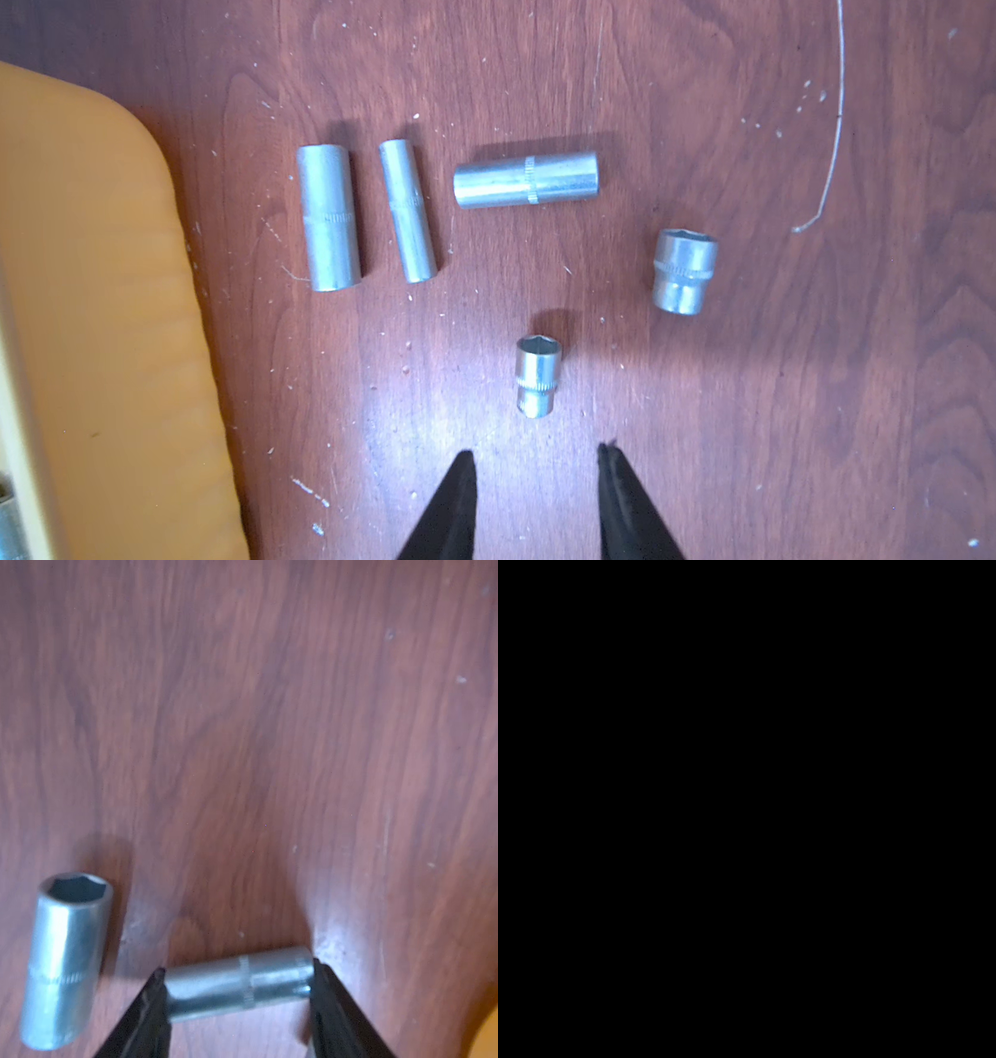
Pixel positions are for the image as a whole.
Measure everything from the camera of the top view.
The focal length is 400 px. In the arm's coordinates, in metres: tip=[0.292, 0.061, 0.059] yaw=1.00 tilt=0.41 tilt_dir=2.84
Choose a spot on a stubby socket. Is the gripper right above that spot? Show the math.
Stubby socket: pixel (539, 376)
Going straight down, the gripper lands at: (565, 389)
Error right in the picture ≈ -0.007 m
Error up in the picture ≈ 0.010 m
Picture right, in the arm's axes = (cos(yaw), sin(yaw)) = (cos(1.00), sin(1.00)) = (0.540, 0.841)
Picture up, in the arm's axes = (-sin(yaw), cos(yaw)) = (-0.841, 0.540)
Move = error right × picture right + error up × picture up = -0.007 × (0.540, 0.841) + 0.010 × (-0.841, 0.540) = (-0.012, 0.000) m
Target = tip + move = (0.292, 0.061) + (-0.012, 0.000) = (0.280, 0.061) m
Length of the move = √((-0.012)² + 0.000²) = 0.012 m
Lined up (within 0.02 m)? 0.012 < 0.02, so yes
